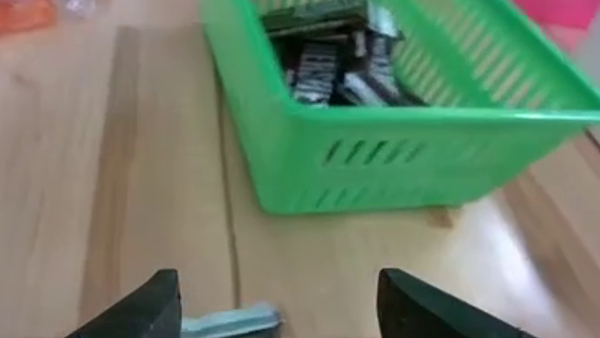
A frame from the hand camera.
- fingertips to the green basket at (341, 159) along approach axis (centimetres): 4.1
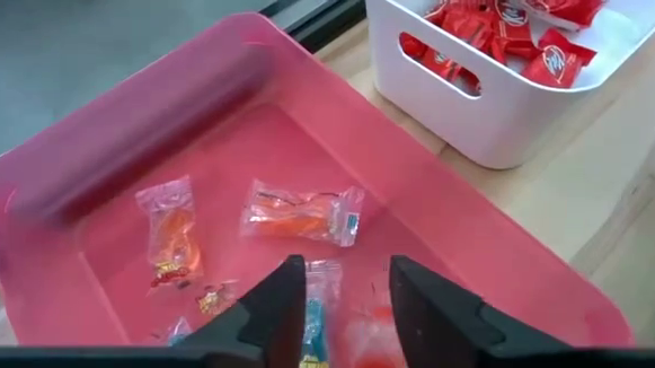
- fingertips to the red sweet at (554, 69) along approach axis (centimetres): 13.7
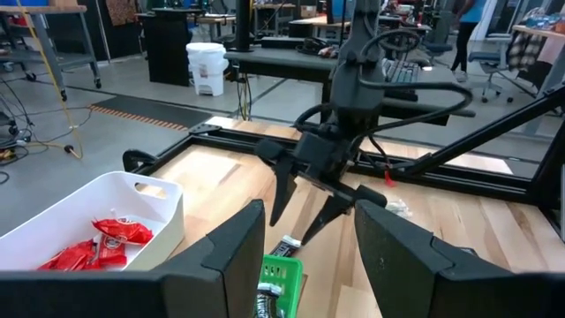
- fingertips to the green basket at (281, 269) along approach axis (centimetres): 17.1
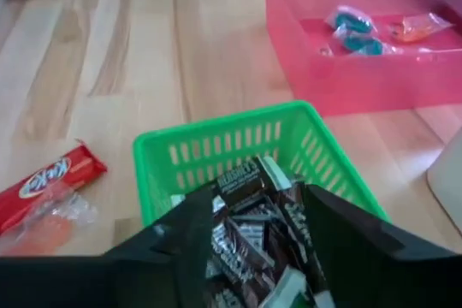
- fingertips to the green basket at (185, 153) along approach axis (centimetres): 6.7
